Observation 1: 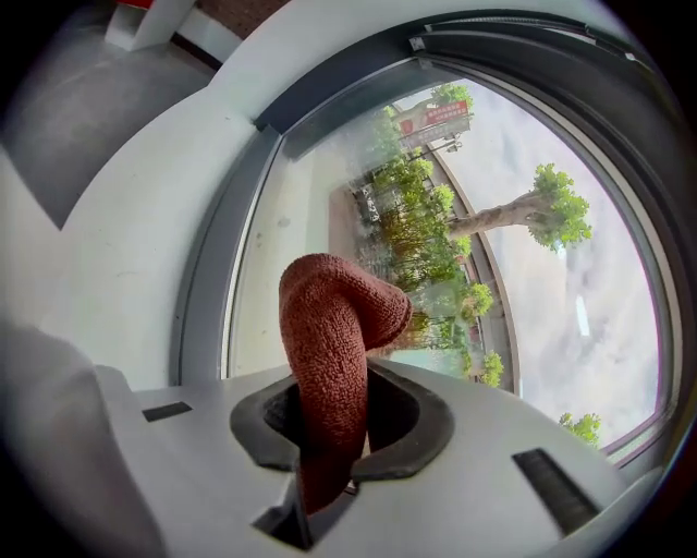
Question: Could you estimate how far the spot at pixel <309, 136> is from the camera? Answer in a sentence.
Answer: That's 55.0 cm.

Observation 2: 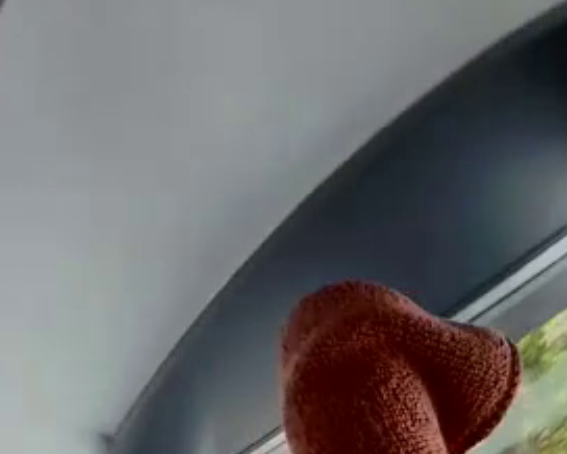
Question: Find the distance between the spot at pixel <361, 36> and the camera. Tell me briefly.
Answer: Close to 17.8 cm.

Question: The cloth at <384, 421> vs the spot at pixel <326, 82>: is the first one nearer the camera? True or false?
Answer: True.

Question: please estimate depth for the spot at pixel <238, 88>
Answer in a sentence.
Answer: It's 20.2 cm away.

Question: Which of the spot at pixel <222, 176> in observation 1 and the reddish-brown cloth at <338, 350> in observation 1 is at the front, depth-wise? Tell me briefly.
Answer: Looks like the reddish-brown cloth at <338, 350> in observation 1.

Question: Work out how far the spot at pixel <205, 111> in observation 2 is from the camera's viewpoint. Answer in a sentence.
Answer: The camera is 21.1 cm from the spot at pixel <205, 111> in observation 2.

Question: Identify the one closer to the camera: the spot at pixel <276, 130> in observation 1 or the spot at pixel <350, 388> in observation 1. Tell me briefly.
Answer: Closer: the spot at pixel <350, 388> in observation 1

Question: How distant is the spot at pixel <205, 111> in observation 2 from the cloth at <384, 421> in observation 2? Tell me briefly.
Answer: Best guess: 20.2 cm.

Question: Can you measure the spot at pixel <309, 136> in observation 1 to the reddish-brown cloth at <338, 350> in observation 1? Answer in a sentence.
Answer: They're about 78.2 cm apart.

